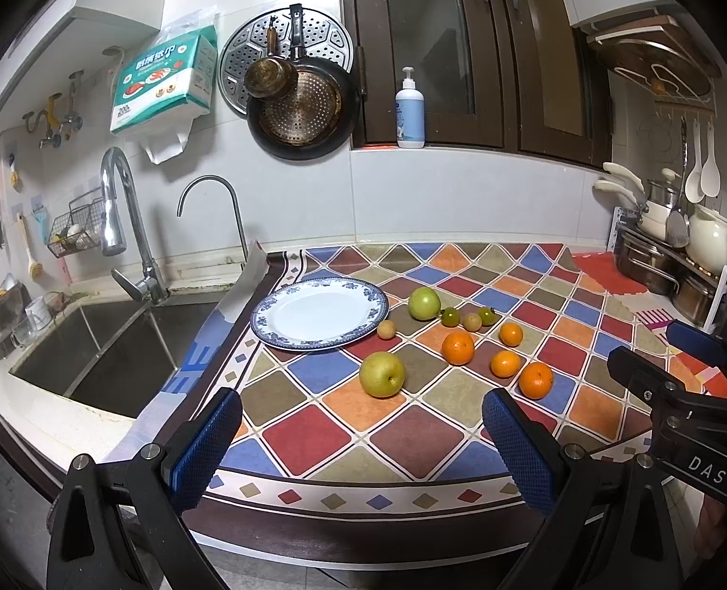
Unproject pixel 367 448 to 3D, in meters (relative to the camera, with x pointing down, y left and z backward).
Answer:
(0.142, -0.003, -0.244)

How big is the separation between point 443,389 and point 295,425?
0.164 meters

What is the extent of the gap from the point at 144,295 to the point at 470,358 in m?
0.657

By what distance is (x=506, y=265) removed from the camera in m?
0.597

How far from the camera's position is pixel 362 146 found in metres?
0.600

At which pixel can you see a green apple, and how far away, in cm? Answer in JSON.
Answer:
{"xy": [424, 304], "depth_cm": 41.1}

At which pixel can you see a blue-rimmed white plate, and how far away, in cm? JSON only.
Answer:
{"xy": [318, 314], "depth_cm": 45.9}

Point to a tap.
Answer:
[112, 228]

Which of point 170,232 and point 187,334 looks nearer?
point 187,334

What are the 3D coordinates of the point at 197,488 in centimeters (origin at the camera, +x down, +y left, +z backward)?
(5.6, 4.9, -6.1)

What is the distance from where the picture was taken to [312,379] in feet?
1.091

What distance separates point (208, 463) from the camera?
0.071m

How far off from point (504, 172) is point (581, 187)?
0.793 feet

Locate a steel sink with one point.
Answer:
(109,350)

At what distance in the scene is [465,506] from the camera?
17.9 cm

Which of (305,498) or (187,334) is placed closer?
(305,498)

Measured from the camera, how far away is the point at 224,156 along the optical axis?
21.26 inches

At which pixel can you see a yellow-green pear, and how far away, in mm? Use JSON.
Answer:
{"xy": [382, 375], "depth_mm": 283}

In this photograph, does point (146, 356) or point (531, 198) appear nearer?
point (146, 356)

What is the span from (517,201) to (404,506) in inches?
25.49

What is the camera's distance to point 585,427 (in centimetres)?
22.2

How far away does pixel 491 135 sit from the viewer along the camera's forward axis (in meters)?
0.579
